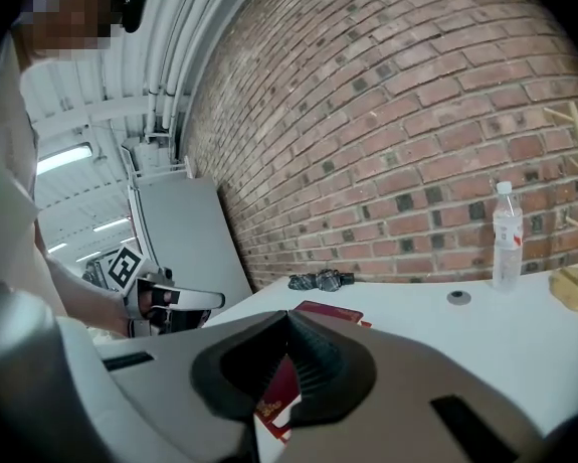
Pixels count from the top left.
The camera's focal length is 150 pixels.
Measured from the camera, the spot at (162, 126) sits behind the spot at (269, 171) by 58.1 centimetres.
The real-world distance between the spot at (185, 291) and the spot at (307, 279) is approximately 45.4 centimetres.
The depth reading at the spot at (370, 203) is 40.7 centimetres.
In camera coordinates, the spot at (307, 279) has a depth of 56.1 centimetres.
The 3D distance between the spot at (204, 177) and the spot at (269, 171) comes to 59.0 centimetres.
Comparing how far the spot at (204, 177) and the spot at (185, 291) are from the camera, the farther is the spot at (204, 177).
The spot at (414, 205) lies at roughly 32.4 centimetres from the camera.
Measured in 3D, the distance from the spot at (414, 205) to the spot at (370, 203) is 12.1 centimetres.
